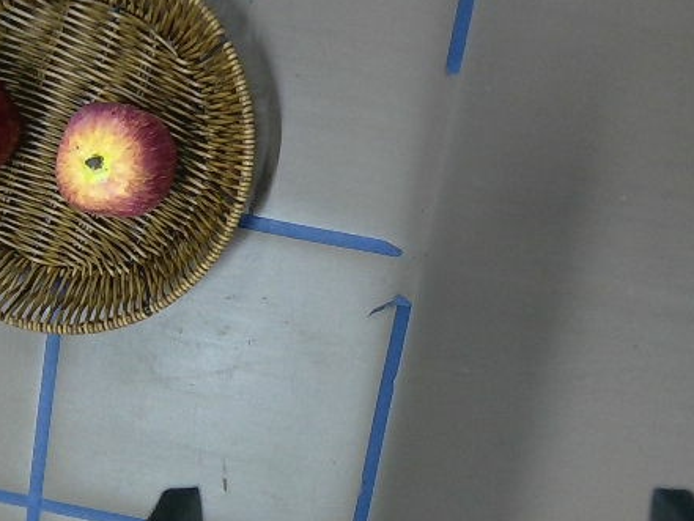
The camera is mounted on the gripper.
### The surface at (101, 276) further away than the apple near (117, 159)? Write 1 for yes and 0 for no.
1

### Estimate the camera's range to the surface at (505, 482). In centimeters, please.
51.6 cm.

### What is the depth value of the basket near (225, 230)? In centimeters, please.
45.7 cm.

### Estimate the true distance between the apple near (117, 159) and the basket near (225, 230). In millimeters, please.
77 mm.

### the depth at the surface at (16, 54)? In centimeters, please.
48.0 cm.

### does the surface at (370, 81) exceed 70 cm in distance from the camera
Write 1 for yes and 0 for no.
0

